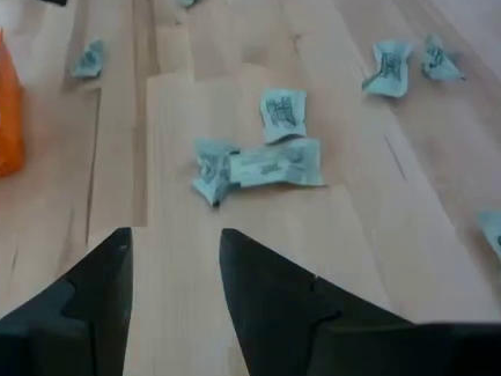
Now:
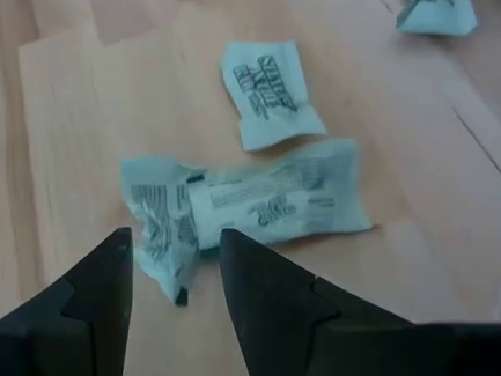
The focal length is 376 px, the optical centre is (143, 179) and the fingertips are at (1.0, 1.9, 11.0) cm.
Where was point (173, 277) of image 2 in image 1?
[214, 192]
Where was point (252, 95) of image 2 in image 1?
[272, 114]
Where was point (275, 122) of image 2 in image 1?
[281, 129]
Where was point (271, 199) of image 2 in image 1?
[270, 164]
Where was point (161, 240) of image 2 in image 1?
[210, 174]
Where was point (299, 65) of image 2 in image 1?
[303, 102]
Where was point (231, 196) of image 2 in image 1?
[251, 161]
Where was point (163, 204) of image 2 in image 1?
[215, 162]
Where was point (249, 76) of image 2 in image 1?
[273, 105]
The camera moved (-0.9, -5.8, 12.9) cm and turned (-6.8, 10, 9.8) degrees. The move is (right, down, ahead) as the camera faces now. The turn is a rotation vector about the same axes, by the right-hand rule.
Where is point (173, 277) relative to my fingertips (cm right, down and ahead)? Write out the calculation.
In image 1: (214, 192)
Lens distortion: small
With the camera's turn undone = (214, 192) rotated by (6.8, -10, -9.8) degrees = (145, 141)
Disparity in y = 141 - 277 = -136 px
Pixels from centre = 141 - 179 = -38 px
Depth = (focal length * move down - pixels from centre * move ahead) / disparity = (376 * (-5.8) - (-38) * 12.9) / (-136) = (-2180.8 - (-490.2)) / (-136) = -1690.6 / (-136) = 12.4 cm
Right of the camera = (x - centre x) * depth / focal length = (173 - 143) * 12.4 / 376 = 1.0 cm
Down from the camera = (y - centre y) * depth / focal length = (277 - 179) * 12.4 / 376 = 3.2 cm
Offset = (right, down, depth) - fingertips = (1.0, 3.2, 12.4) - (1.0, 1.9, 11.0) = (0.0, 1.3, 1.4) cm
Is that point where the fingertips would close? maybe
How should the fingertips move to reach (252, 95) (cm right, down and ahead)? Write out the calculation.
In image 1: (272, 114)
Lens distortion: small
With the camera's turn undone = (272, 114) rotated by (6.8, -10, -9.8) degrees = (189, 55)
Disparity in x = 189 - 252 = -63 px
Pixels from centre = 189 - 143 = 46 px
Depth = (focal length * move right - pixels from centre * move ahead) / disparity = (376 * (-0.9) - 46 * 12.9) / (-63) = (-338.4 - 593.4) / (-63) = -931.8 / (-63) = 14.8 cm
Right of the camera = (x - centre x) * depth / focal length = (252 - 143) * 14.8 / 376 = 4.3 cm
Down from the camera = (y - centre y) * depth / focal length = (95 - 179) * 14.8 / 376 = -3.3 cm
Offset = (right, down, depth) - fingertips = (4.3, -3.3, 14.8) - (1.0, 1.9, 11.0) = (3.3, -5.2, 3.8) cm
Is that point where the fingertips would close? no
